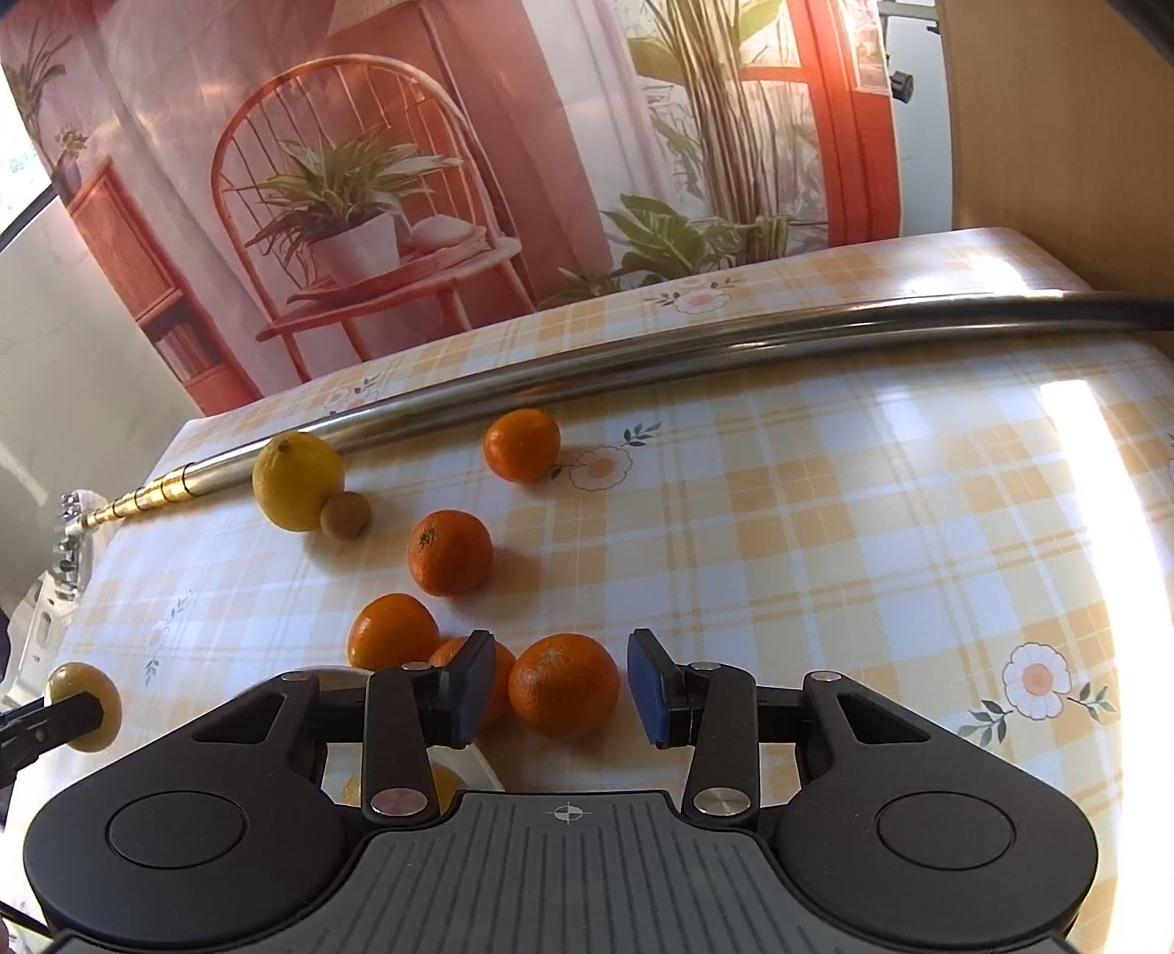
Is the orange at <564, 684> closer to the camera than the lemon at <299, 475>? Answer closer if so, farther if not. Closer.
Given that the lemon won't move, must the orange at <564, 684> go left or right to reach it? Left.
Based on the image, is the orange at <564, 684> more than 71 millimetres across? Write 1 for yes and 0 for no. 0
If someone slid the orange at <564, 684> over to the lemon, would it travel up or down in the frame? Up.
